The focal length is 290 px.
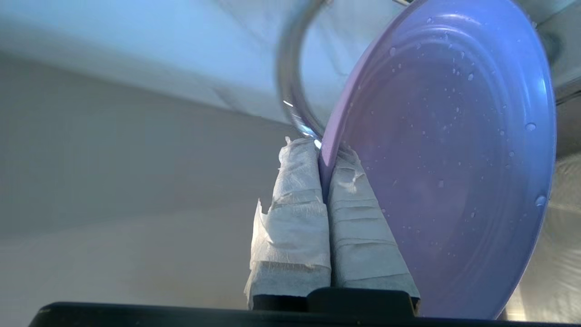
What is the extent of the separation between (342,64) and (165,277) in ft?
1.51

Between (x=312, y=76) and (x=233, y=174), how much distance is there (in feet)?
0.79

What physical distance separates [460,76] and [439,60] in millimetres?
22

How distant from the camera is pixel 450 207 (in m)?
0.20

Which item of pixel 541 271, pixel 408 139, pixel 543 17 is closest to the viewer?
pixel 408 139

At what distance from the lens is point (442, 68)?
0.18 metres

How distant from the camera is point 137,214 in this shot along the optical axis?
499 millimetres

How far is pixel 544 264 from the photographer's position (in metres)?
0.48

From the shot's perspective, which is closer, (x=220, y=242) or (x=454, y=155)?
(x=454, y=155)

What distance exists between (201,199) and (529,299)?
0.60m

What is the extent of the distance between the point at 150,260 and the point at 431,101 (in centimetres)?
49.1

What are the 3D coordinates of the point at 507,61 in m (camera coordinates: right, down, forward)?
(0.135, -0.065, 0.181)

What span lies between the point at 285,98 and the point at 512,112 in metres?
0.42

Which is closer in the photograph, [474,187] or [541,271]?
[474,187]

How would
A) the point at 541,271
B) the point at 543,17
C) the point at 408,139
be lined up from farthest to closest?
1. the point at 541,271
2. the point at 543,17
3. the point at 408,139

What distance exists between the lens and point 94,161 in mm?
487

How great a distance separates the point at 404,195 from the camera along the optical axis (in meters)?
0.18

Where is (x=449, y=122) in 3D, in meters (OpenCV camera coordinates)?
(0.103, -0.027, 0.190)

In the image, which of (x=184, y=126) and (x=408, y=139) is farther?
(x=184, y=126)

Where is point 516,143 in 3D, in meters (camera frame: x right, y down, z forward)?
(0.155, -0.015, 0.199)

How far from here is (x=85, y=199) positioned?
467mm

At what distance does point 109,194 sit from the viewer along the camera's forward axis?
0.49 meters

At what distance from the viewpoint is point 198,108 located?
58.7 centimetres
